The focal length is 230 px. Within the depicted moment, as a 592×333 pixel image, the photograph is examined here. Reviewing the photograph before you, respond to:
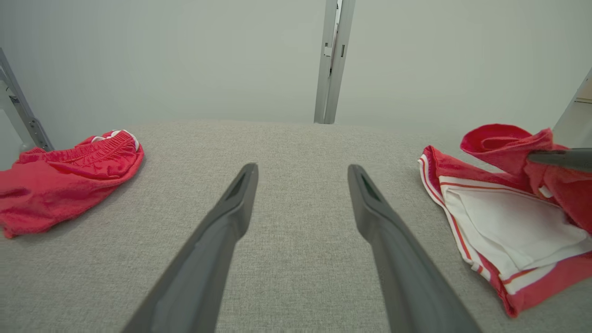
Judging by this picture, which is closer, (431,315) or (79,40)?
(431,315)

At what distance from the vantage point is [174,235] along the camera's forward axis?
0.756ft

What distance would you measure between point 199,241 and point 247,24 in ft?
2.388

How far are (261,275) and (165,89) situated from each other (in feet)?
2.440

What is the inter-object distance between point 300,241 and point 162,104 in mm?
752

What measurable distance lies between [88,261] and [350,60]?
0.759 m

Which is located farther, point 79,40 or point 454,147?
point 79,40

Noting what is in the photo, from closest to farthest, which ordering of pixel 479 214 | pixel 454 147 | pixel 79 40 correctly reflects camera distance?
pixel 479 214, pixel 454 147, pixel 79 40

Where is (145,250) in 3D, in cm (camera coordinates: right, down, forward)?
(-14.5, 9.0, 21.5)

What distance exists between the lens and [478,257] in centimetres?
21.8

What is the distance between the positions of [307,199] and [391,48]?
65.3 cm

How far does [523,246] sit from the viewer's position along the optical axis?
219 millimetres

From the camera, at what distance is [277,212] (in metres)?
0.261

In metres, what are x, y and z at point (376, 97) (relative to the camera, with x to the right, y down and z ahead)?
(0.285, -0.216, 0.789)

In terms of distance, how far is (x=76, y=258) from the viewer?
0.667 ft

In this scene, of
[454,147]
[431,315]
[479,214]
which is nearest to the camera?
[431,315]

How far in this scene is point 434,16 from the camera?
2.180 ft

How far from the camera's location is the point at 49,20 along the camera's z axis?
0.605 m

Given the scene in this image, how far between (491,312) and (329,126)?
1.241 ft

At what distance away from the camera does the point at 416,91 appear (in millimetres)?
785

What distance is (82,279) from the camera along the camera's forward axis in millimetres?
189

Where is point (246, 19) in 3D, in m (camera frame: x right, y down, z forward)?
(-0.141, -0.403, 0.646)

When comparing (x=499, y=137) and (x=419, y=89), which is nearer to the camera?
(x=499, y=137)
